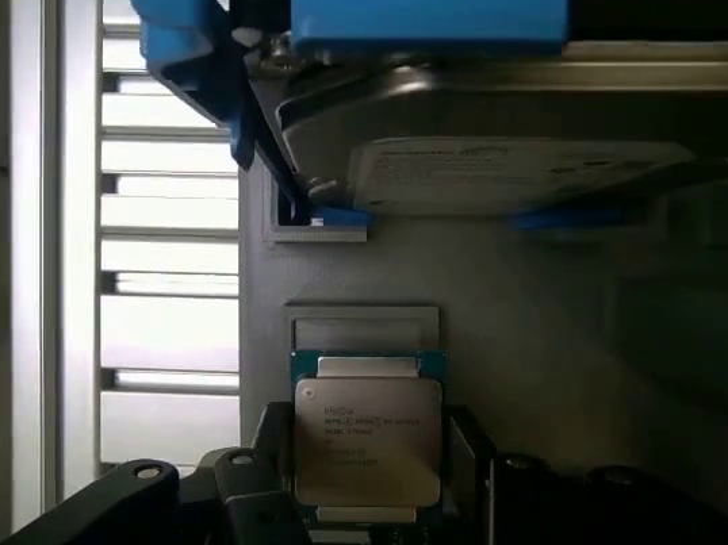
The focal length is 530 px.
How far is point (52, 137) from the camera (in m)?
0.214
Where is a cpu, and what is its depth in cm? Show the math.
Location: (367, 437)
Endpoints: (368, 356), (368, 521)
Size in pixels = 521 - 356 = 165 px
Real size ≈ 4.5 cm
Distance = focal length * real size / size in pixels = 530 * 4.5 / 165 = 14.5 cm
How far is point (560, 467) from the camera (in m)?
0.206
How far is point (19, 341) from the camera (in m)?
0.214
